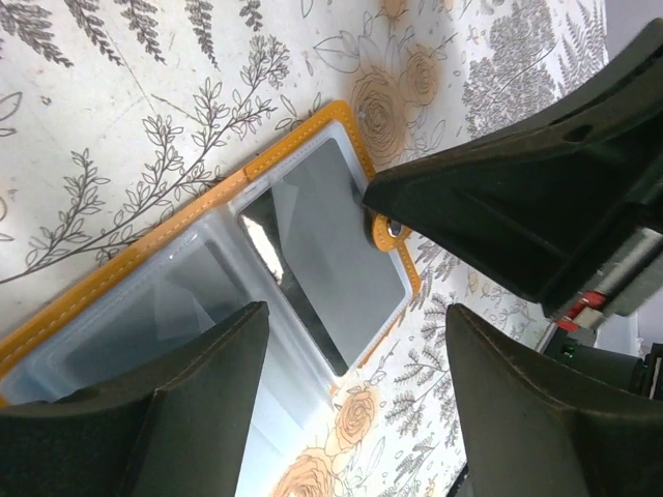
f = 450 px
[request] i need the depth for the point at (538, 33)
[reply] About 0.316 metres
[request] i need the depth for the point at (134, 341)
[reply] About 0.136 metres
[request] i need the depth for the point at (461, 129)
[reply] About 0.255 metres
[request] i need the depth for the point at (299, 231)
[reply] About 0.174 metres
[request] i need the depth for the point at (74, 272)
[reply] About 0.126 metres
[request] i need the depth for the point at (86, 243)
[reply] About 0.128 metres
